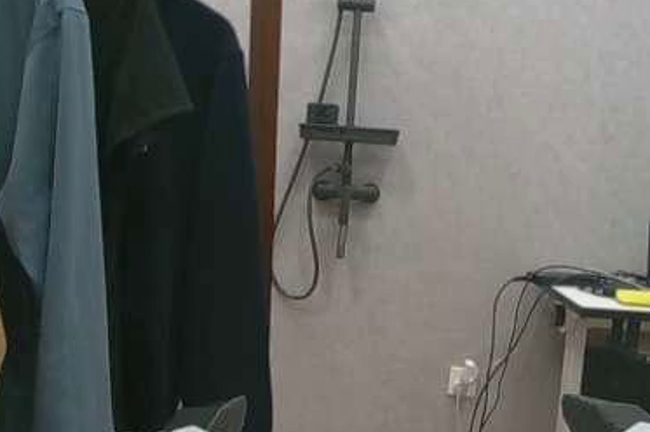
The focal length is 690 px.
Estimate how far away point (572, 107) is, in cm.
193.5
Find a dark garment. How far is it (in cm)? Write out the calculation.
Position in the image: (196, 342)
Edge pixels: (129, 207), (257, 207)
Span in the image = 257 − 129 = 128 px
Actual span ≈ 14.7 cm
Distance from the camera = focal length × actual span ÷ span in the image = 690 × 14.7 ÷ 128 = 79.2 cm
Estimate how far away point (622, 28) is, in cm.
190.8
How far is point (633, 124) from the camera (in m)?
1.941
